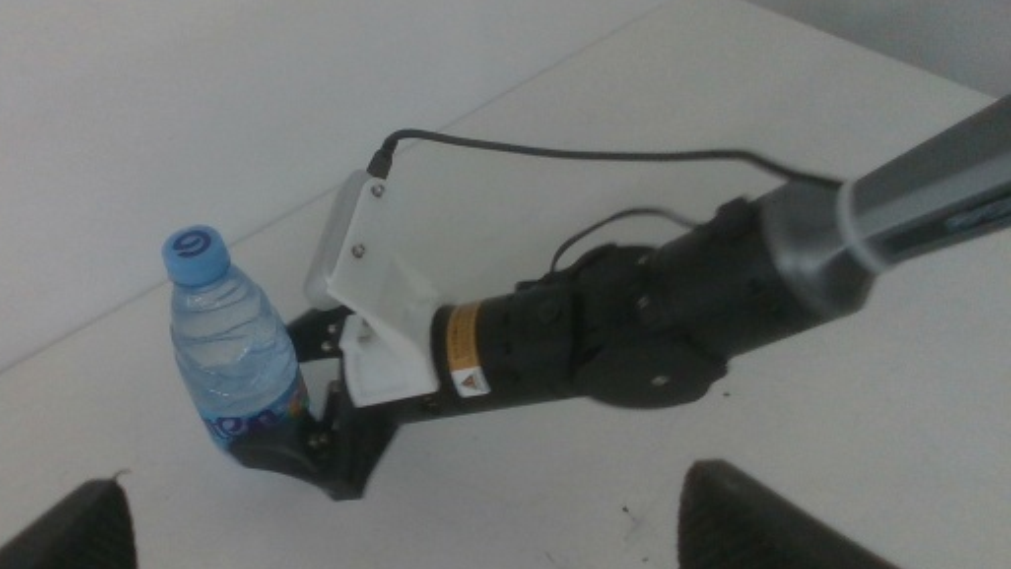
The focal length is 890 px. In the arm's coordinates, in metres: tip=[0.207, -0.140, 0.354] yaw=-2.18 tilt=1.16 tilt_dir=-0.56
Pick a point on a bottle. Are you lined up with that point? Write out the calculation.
Bottle: at (229, 353)
Going straight down, the gripper lands: below the image
Gap right in the image ≈ -0.116 m
Gap up in the image ≈ 0.258 m
Image right, in the arm's axes = (cos(yaw), sin(yaw)) = (cos(-2.18), sin(-2.18)) = (-0.572, -0.820)
Image up, in the arm's axes = (-sin(yaw), cos(yaw)) = (0.820, -0.572)
Move = gap right × image right + gap up × image up = -0.116 × (-0.572, -0.820) + 0.258 × (0.820, -0.572) = (0.278, -0.052) m
Goal = tip + move = (0.207, -0.140) + (0.278, -0.052) = (0.485, -0.192) m
Length of the move = √(0.278² + (-0.052)²) = 0.283 m
Lined up (within 0.02 m)? 0.283 ≥ 0.02, so no
